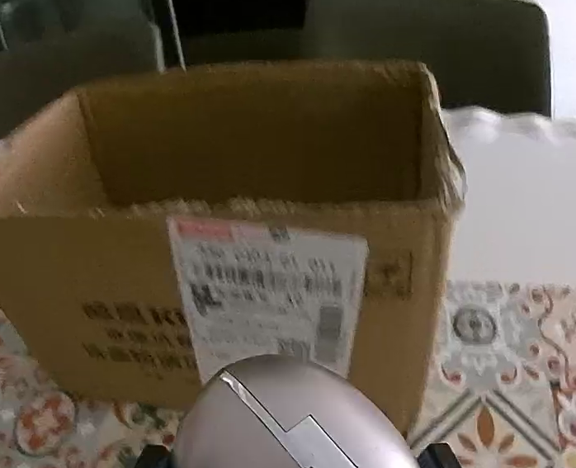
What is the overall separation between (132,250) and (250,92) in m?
0.15

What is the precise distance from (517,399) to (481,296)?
0.09 m

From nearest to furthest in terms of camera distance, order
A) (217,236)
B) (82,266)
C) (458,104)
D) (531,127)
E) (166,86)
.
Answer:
(217,236) < (82,266) < (166,86) < (531,127) < (458,104)

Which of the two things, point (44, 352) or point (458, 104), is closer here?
point (44, 352)

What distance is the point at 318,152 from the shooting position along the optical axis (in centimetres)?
32.2

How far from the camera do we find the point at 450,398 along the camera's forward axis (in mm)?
276

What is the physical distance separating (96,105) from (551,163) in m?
0.42

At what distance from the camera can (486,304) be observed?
33.1 centimetres

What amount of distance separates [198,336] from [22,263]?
9.3 cm

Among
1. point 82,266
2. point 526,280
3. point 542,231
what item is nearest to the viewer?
point 82,266

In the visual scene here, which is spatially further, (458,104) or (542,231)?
(458,104)

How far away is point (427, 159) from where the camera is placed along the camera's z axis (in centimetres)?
25.5

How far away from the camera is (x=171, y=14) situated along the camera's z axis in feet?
4.77

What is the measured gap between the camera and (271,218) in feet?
0.59

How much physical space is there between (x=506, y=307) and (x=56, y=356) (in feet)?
0.96

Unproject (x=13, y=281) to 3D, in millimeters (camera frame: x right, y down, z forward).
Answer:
(-139, 19, 231)

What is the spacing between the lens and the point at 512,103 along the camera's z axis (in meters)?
0.68

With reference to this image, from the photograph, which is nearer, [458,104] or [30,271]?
[30,271]

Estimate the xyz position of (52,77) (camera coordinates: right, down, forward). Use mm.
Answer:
(-355, -253, 698)

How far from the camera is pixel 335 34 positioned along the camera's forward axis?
2.372 ft

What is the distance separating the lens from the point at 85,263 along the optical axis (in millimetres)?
212

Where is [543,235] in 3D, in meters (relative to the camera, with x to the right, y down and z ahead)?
(0.210, -0.005, 0.385)

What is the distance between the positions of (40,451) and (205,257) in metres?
0.19
